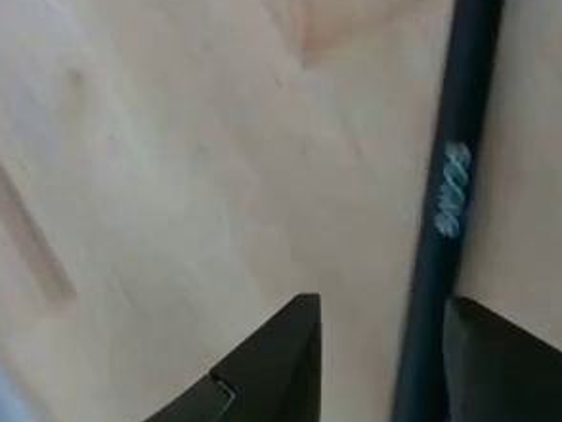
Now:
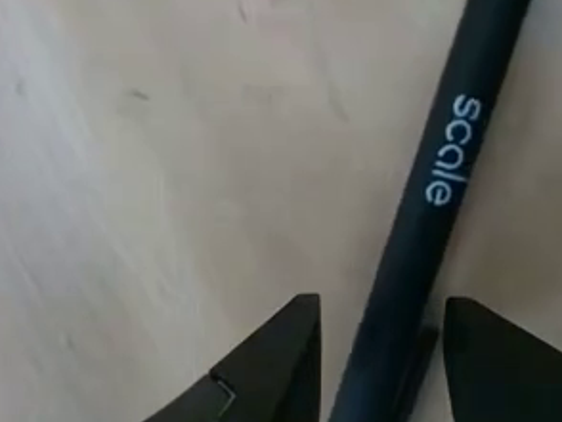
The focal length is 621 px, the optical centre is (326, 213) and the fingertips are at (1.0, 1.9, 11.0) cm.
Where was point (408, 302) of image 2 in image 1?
[432, 317]
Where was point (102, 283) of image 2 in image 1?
[181, 297]
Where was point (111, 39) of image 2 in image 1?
[180, 104]
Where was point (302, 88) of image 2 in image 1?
[329, 140]
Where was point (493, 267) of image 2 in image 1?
[496, 284]
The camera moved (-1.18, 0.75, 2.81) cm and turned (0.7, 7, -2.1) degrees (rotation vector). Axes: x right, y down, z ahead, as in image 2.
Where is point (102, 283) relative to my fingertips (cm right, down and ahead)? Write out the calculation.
In image 1: (181, 297)
Lens distortion: small
With the camera's turn undone = (181, 297) rotated by (-0.7, -7, 2.1) degrees = (95, 301)
Shift in y = 301 - 283 = 18 px
Pixels from centre = 301 - 213 = 88 px
Depth = (focal length * move down - pixels from centre * move ahead) / shift = (621 * 0.75 - 88 * 2.81) / 18 = (465.75 - 247.28) / 18 = 218.47 / 18 = 12.1 cm
Right of the camera = (x - centre x) * depth / focal length = (102 - 326) * 12.1 / 621 = -4.4 cm
Down from the camera = (y - centre y) * depth / focal length = (283 - 213) * 12.1 / 621 = 1.4 cm
Offset = (right, down, depth) - fingertips = (-4.4, 1.4, 12.1) - (1.0, 1.9, 11.0) = (-5.4, -0.5, 1.1) cm
Is that point where the fingertips would close? no
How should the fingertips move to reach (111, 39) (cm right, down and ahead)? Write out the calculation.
In image 1: (180, 104)
Lens distortion: small
With the camera's turn undone = (180, 104) rotated by (-0.7, -7, 2.1) degrees = (102, 101)
Shift in y = 101 - 39 = 62 px
Pixels from centre = 101 - 213 = -112 px
Depth = (focal length * move down - pixels from centre * move ahead) / shift = (621 * 0.75 - (-112) * 2.81) / 62 = (465.75 - (-314.72)) / 62 = 780.47 / 62 = 12.6 cm
Right of the camera = (x - centre x) * depth / focal length = (111 - 326) * 12.6 / 621 = -4.4 cm
Down from the camera = (y - centre y) * depth / focal length = (39 - 213) * 12.6 / 621 = -3.5 cm
Offset = (right, down, depth) - fingertips = (-4.4, -3.5, 12.6) - (1.0, 1.9, 11.0) = (-5.4, -5.4, 1.6) cm
Is that point where the fingertips would close? no
